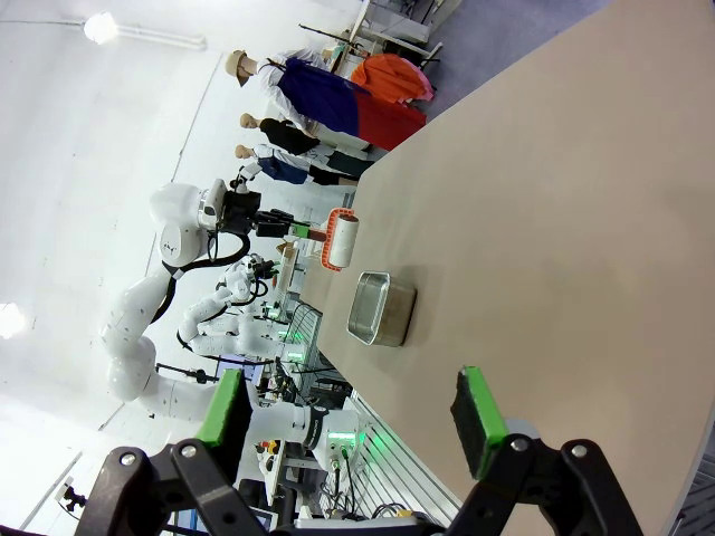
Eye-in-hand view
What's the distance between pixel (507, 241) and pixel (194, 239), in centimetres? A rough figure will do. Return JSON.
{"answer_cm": 63}

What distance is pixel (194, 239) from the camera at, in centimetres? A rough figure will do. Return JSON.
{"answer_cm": 81}

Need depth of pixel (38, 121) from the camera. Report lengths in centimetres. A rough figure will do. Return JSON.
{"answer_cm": 336}

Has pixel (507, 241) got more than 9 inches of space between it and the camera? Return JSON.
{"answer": true}

